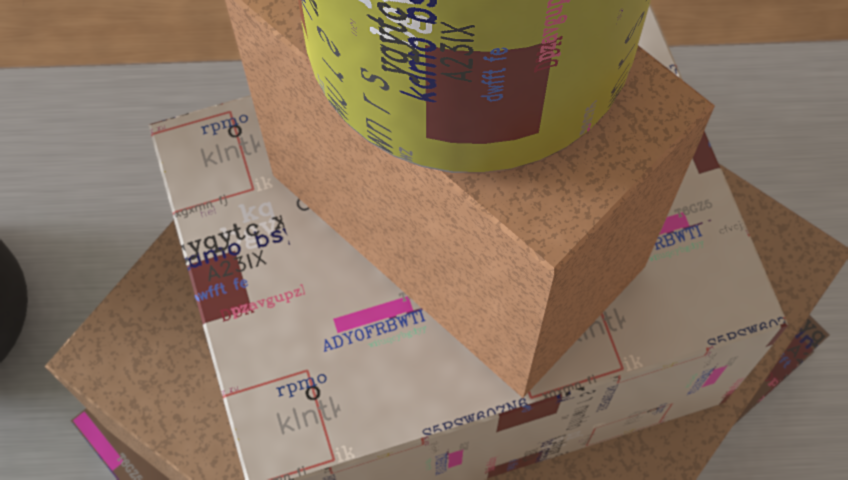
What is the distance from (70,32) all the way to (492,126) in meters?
1.21

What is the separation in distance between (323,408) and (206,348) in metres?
0.10

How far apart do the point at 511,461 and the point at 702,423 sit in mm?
66

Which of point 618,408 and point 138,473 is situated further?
point 138,473

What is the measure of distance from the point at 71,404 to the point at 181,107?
0.14 meters

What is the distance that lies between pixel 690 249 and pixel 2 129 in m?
0.35

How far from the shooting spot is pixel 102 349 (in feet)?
1.46

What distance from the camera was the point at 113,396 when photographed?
0.44 m

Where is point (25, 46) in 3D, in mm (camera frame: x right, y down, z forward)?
(-398, -193, 1379)

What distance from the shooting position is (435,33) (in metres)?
0.21

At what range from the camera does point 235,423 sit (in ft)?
1.15

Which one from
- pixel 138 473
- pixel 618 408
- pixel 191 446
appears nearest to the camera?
pixel 618 408

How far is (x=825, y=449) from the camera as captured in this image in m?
0.55

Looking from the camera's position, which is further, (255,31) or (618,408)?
(618,408)

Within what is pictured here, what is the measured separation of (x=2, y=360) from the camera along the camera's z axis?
56.9cm

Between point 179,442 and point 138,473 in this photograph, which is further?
point 138,473

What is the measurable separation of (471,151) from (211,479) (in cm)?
21.3

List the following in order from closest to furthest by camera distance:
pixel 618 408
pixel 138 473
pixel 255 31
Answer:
pixel 255 31 → pixel 618 408 → pixel 138 473

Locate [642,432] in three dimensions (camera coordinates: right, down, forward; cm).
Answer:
(6.9, 6.1, 43.5)

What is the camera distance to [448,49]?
0.715 feet

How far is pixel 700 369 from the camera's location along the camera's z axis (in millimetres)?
377

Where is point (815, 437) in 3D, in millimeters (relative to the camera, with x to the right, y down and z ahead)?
(158, 79, 556)

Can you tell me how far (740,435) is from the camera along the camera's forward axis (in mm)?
557
